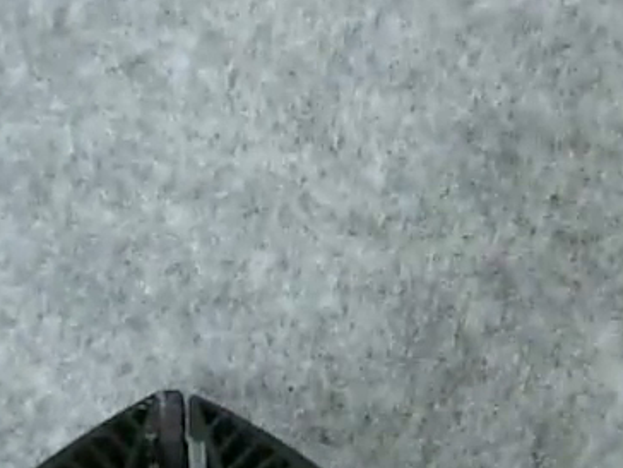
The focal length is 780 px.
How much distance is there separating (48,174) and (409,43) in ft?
0.22

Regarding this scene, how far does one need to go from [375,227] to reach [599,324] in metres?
0.04

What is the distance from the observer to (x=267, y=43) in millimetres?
140

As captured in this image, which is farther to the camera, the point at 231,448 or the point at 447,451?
the point at 447,451

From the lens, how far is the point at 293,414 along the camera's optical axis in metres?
0.13

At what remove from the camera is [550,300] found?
0.14 metres

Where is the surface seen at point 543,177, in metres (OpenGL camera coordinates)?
(0.041, 0.010, -0.145)

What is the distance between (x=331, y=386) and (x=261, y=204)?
0.03 meters

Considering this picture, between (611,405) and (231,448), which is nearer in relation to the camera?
(231,448)

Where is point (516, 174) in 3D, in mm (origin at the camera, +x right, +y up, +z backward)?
(36, 10, -144)

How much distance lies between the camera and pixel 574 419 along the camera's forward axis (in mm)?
140

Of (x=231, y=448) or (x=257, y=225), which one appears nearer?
(x=231, y=448)

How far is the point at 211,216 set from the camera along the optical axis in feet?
0.44

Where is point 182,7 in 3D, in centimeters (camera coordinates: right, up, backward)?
(-2.3, 4.0, -13.8)

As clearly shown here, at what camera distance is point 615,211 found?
14.7cm

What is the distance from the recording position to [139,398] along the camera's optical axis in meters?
0.13

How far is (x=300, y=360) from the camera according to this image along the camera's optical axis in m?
0.13

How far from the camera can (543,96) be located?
147mm

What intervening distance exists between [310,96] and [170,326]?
4.7cm
